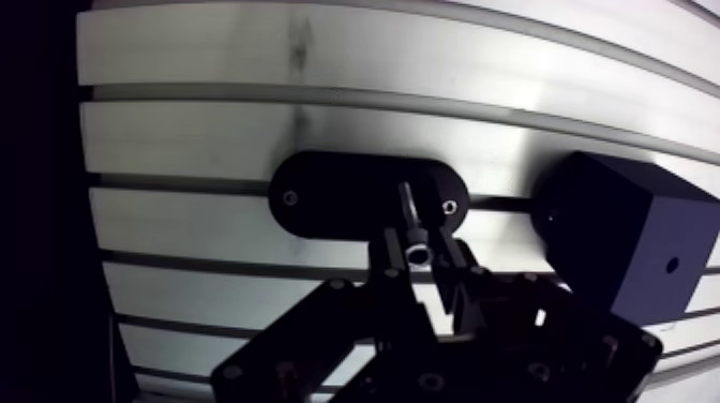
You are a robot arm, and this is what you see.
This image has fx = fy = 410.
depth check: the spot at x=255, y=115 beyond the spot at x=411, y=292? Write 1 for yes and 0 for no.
1
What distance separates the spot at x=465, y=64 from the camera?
7.6in
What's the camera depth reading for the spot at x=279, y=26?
7.1in
